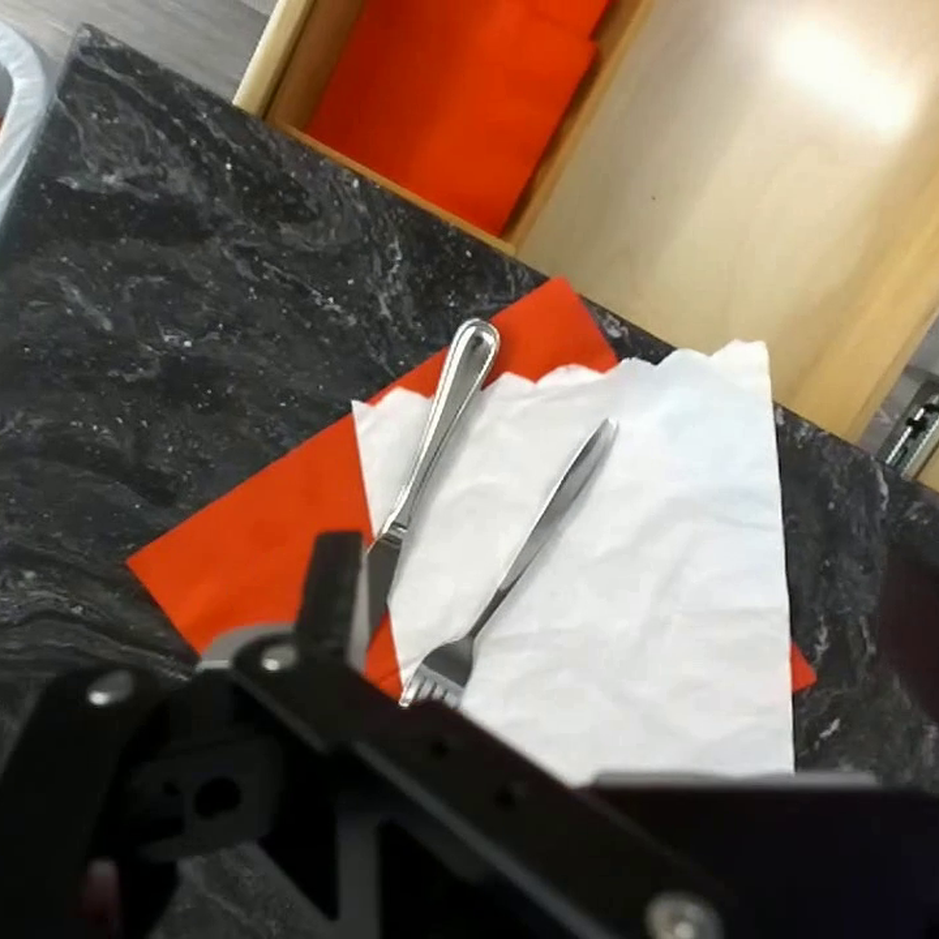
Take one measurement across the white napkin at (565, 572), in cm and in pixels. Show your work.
Physical span ≈ 18.9 cm
Edges: (395, 585), (782, 556)
Apparent span = √((782 − 395)² + (585 − 556)²) = 388 px
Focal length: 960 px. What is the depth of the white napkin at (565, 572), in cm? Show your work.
Depth = focal length × physical span / apparent span = 960 × 18.9 / 388 = 46.8 cm
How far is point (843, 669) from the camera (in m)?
0.48
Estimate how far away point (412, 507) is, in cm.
46.1
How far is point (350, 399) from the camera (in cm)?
45.1
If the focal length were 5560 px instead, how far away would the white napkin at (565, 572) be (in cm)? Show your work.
Depth = focal length × physical span / apparent span = 5560 × 18.9 / 388 = 270.8 cm
